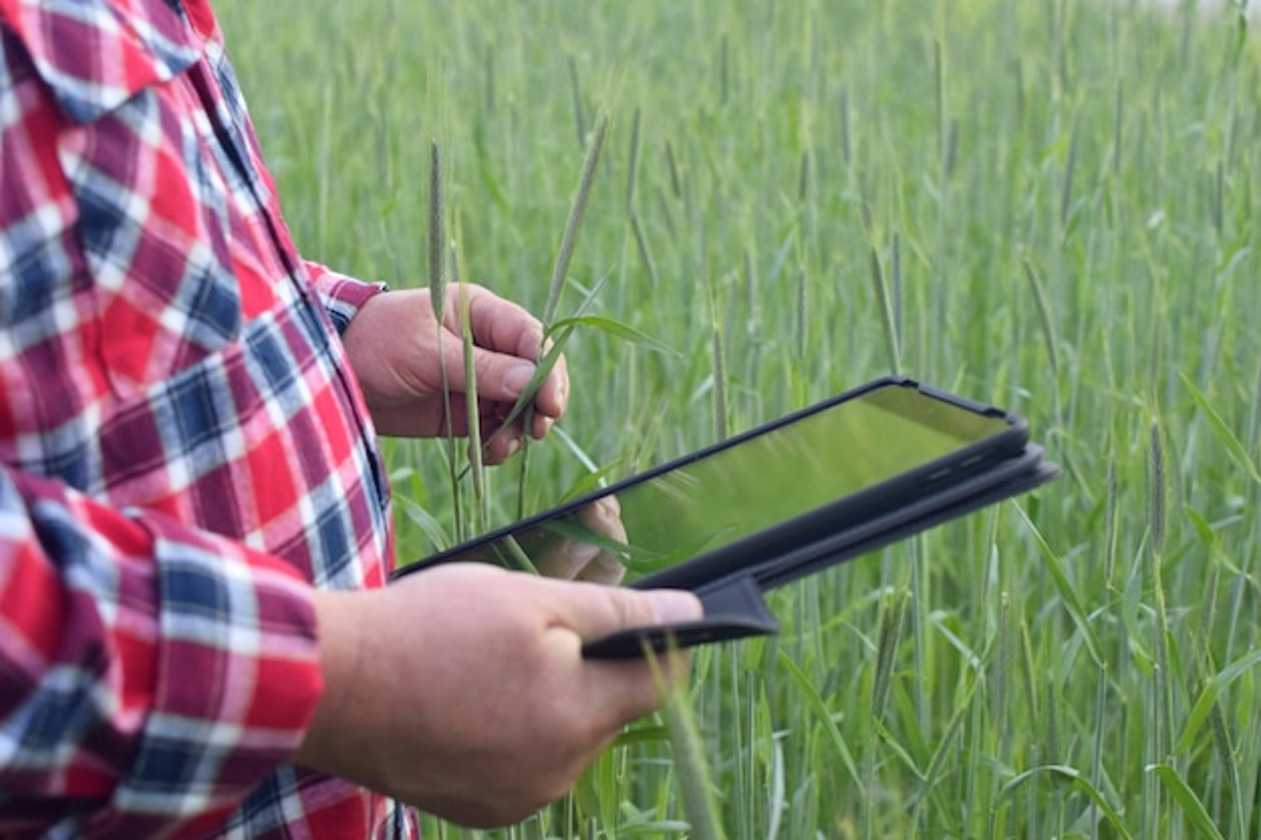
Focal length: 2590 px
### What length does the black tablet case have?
Somewhere around 23.7 cm.

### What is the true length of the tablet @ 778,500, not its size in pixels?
I'd put the tablet @ 778,500 at 25.3 cm.

